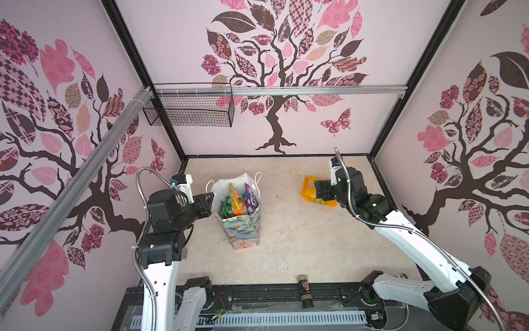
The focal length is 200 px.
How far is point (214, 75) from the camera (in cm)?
89.9
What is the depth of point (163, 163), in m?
1.054
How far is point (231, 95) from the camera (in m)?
0.926
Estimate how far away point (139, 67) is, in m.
0.821
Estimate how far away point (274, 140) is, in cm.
120.4
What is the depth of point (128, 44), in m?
0.760
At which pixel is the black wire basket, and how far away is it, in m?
(176, 103), 0.956 m
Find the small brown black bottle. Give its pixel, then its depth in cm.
(303, 283), 75.7 cm
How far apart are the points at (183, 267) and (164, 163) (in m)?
0.543
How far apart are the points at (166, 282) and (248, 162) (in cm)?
85.9
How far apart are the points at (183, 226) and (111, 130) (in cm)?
46.3
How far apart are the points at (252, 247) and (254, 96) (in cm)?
71.3
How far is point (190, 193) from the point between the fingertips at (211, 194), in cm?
11.0
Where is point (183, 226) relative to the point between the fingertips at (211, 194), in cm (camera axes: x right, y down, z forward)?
-2.8, 6.9, -15.7
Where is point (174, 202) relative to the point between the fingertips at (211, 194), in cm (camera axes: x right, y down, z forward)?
-3.4, 0.1, -19.2
